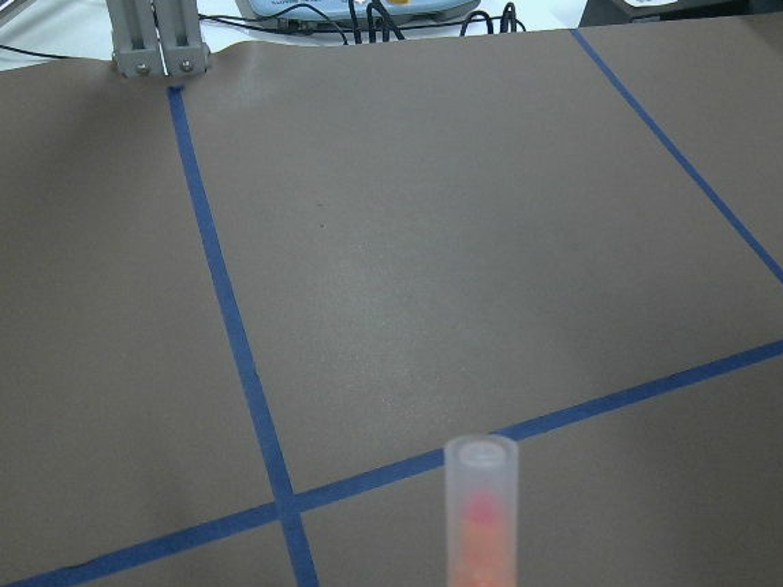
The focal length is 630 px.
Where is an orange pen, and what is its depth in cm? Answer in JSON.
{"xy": [481, 463], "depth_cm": 15.3}
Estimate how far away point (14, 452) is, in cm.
32.3
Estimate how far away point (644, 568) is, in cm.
33.7
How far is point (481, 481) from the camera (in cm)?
15.3
